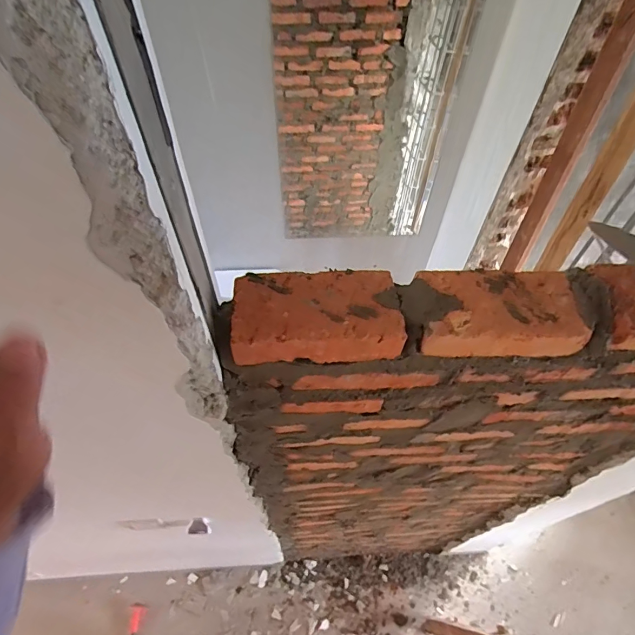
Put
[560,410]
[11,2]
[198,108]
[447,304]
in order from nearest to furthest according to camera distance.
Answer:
[11,2] < [447,304] < [560,410] < [198,108]

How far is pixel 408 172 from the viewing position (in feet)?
8.339

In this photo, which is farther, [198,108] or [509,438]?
[198,108]

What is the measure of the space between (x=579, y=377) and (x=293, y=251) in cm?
151.3

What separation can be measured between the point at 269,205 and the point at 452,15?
1.167 metres

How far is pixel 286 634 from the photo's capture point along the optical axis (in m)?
1.718

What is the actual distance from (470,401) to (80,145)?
21.47 inches

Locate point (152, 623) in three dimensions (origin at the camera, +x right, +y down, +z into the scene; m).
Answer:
(-0.671, 1.242, 1.707)

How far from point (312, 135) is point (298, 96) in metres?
0.271

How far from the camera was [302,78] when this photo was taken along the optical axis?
229.2 cm

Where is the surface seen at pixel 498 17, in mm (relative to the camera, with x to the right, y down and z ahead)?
(518, -858, 1200)

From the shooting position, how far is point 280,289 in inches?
19.33

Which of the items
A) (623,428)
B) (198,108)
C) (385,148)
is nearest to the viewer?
(623,428)

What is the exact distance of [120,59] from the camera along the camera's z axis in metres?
0.240

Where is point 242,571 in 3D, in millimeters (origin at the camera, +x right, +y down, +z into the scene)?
(-328, 1106, 1827)

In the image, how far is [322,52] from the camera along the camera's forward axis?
2.216 meters

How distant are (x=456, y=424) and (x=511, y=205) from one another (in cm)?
98.9

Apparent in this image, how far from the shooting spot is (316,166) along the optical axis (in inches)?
108.40

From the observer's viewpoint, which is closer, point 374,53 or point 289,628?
point 289,628

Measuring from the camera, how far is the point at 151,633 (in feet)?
5.557

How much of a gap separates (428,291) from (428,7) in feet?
7.079

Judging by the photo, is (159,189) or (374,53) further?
(374,53)

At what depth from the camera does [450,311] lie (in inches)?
18.74
